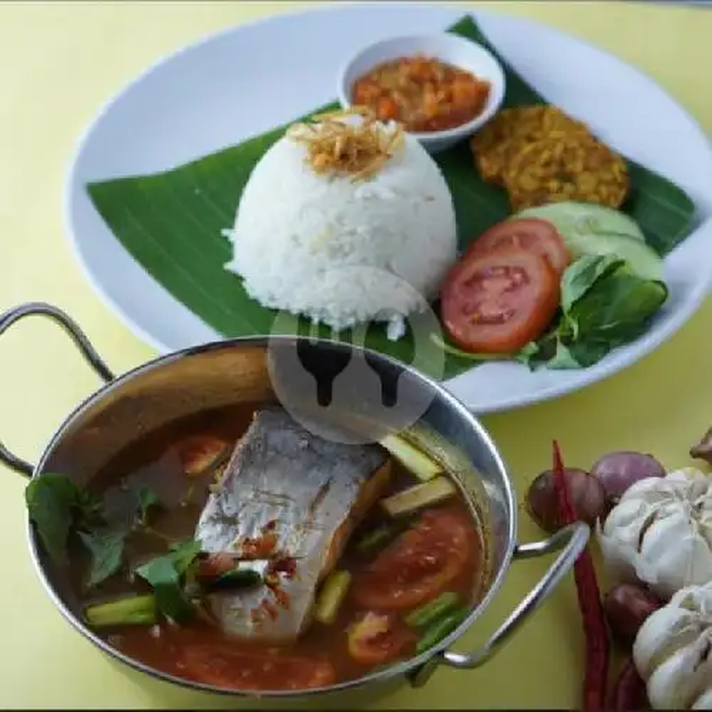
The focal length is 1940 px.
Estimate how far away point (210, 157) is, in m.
0.930
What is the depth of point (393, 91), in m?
0.955
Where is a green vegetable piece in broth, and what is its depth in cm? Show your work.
Pixel: (59, 511)
Edge pixels: (51, 473), (66, 560)
Size in the image = sqrt((66 - 51)**2 + (560 - 473)**2) = 88 px
Actual size ~ 2.9 cm
Distance = focal length * actual size / size in the image = 1940 * 2.9 / 88 = 63.9 cm
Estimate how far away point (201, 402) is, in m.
0.692
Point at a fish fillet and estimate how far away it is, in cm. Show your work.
Pixel: (286, 516)
Edge pixels: (244, 635), (318, 436)
Size in the image = sqrt((318 - 244)**2 + (635 - 436)**2) = 212 px
Actual size ~ 7.1 cm
Distance = focal length * actual size / size in the image = 1940 * 7.1 / 212 = 65.0 cm
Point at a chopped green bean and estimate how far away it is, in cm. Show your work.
Pixel: (432, 611)
Edge pixels: (407, 624), (459, 597)
Size in the image = sqrt((459 - 407)**2 + (624 - 597)**2) = 59 px
Actual size ~ 1.9 cm
Distance = focal length * actual size / size in the image = 1940 * 1.9 / 59 = 62.5 cm
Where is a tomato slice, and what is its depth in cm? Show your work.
Pixel: (254, 668)
Edge pixels: (182, 661), (335, 677)
Size in the image = sqrt((335 - 182)**2 + (677 - 661)**2) = 154 px
Actual size ~ 4.8 cm
Distance = focal length * actual size / size in the image = 1940 * 4.8 / 154 = 60.5 cm
